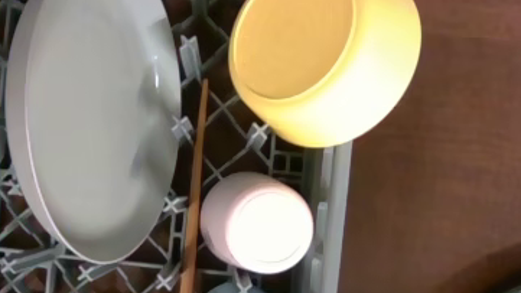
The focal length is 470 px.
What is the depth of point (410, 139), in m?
0.396
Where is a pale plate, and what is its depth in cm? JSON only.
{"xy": [91, 106], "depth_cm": 29.4}
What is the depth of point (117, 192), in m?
0.329
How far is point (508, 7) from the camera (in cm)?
39.1
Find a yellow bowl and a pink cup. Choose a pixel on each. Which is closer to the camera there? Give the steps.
Yellow bowl: at (326, 33), depth ≈ 25.7 cm
Pink cup: at (256, 217), depth ≈ 29.4 cm
Comparison: 25.7 < 29.4
Closer: yellow bowl
